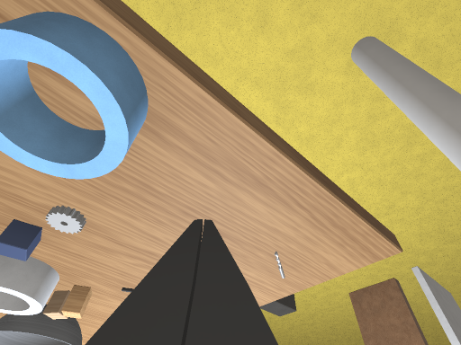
how far left-right is the drill bit relative to the hand
(in mm) Number only. Positive means left. -78
Estimate the distance between the fingertips and the roll of tape near (x=25, y=285). (in mm) Number only. 408
Robot, is the cube near (x=20, y=240) under 210 millimeters from your finger tips? no
How far apart are the jaw tips and the block near (x=76, y=302), in mm? Number only. 450
Side of the gear with respect to the end effector: left or right? left
Operator question: is the roll of tape near (x=87, y=70) on the right of the gripper? no
tool tip to the spot at pixel (x=190, y=133), distance please
(in mm) Number only. 143
